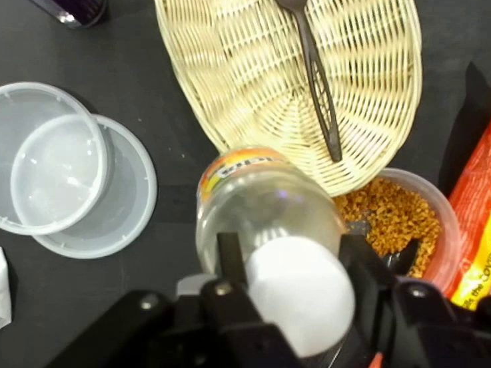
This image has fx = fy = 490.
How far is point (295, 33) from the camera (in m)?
0.373
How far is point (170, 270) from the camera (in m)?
0.411
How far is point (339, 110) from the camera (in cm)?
37.6
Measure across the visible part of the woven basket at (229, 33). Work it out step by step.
True size ≈ 15.9 cm
Opposite edges: (180, 85), (420, 85)
Size in pixels = 420 − 180 = 240 px
